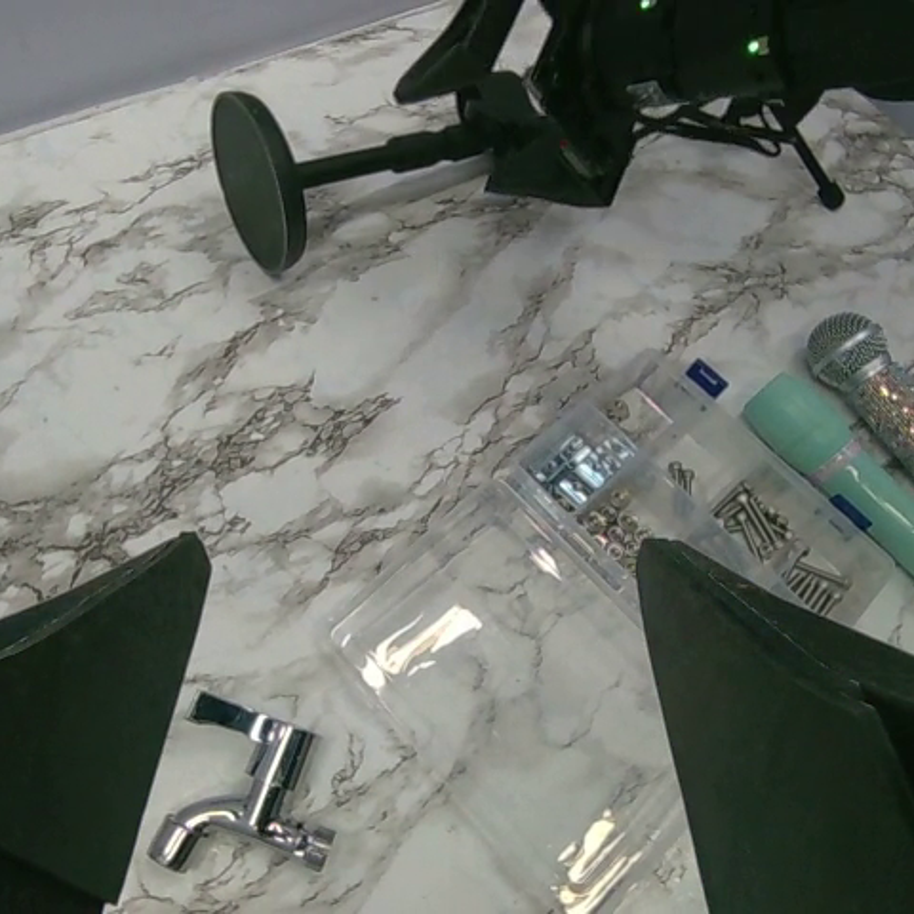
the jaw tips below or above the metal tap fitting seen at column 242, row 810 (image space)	above
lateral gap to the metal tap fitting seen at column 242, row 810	left 0.096 m
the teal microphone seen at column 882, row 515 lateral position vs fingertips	right 0.267 m
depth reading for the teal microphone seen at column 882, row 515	0.454 m
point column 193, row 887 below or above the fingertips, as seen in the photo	below
